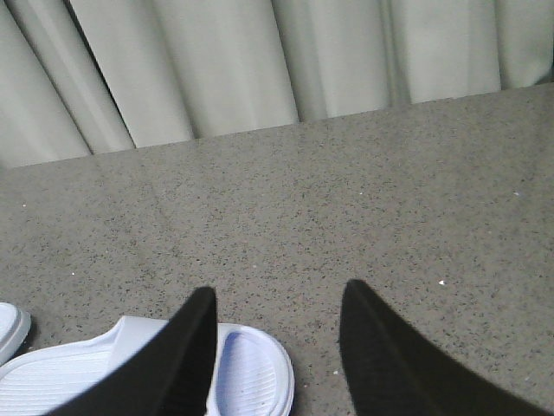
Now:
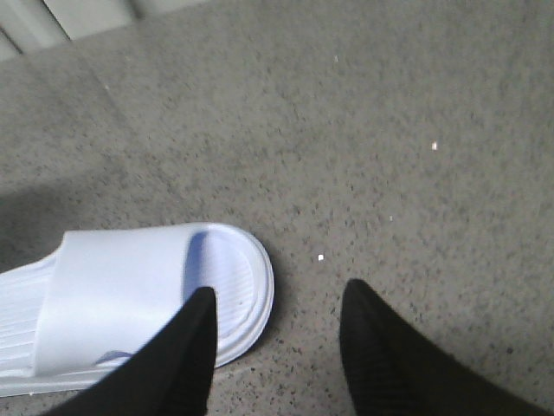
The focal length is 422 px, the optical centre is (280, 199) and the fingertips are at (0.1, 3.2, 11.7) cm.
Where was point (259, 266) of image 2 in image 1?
[282, 370]
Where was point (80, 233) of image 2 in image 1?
[136, 318]
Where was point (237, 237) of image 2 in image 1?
[264, 341]
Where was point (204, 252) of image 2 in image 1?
[235, 352]
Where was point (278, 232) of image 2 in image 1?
[299, 343]
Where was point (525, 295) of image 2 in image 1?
out of view
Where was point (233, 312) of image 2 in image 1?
[255, 411]
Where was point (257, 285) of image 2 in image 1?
[279, 388]
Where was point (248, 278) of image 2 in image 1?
[271, 381]
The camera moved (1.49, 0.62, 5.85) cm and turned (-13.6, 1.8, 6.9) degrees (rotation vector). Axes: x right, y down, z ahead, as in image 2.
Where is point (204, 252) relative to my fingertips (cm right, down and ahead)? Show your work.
Same point in image 1: (235, 352)
Lens distortion: small
With the camera's turn undone = (235, 352) rotated by (13.6, -1.8, -6.9) degrees = (236, 251)
Parallax in x = 236 - 204 = 32 px
Pixels from centre = 236 - 280 = -44 px
Depth = (focal length × move right - pixels from centre × move ahead) / parallax = (422 × 1.49 - (-44) × 5.85) / 32 = (628.78 - (-257.4)) / 32 = 886.18 / 32 = 27.7 cm
Right of the camera = (x - centre x) × depth / focal length = (204 - 280) × 27.7 / 422 = -5.0 cm
Down from the camera = (y - centre y) × depth / focal length = (252 - 199) × 27.7 / 422 = 3.5 cm
Offset = (right, down, depth) - fingertips = (-5.0, 3.5, 27.7) - (0.1, 3.2, 11.7) = (-5.1, 0.3, 16.0) cm
Between the fingers? no
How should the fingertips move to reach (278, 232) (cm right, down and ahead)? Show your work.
Same point in image 1: (299, 343)
Lens distortion: small
With the camera's turn undone = (299, 343) rotated by (13.6, -1.8, -6.9) degrees = (296, 235)
Parallax in x = 296 - 278 = 18 px
Pixels from centre = 296 - 280 = 16 px
Depth = (focal length × move right - pixels from centre × move ahead) / parallax = (422 × 1.49 - 16 × 5.85) / 18 = (628.78 - 93.6) / 18 = 535.18 / 18 = 29.7 cm
Right of the camera = (x - centre x) × depth / focal length = (278 - 280) × 29.7 / 422 = -0.1 cm
Down from the camera = (y - centre y) × depth / focal length = (232 - 199) × 29.7 / 422 = 2.3 cm
Offset = (right, down, depth) - fingertips = (-0.1, 2.3, 29.7) - (0.1, 3.2, 11.7) = (-0.2, -0.9, 18.0) cm
Between the fingers? no
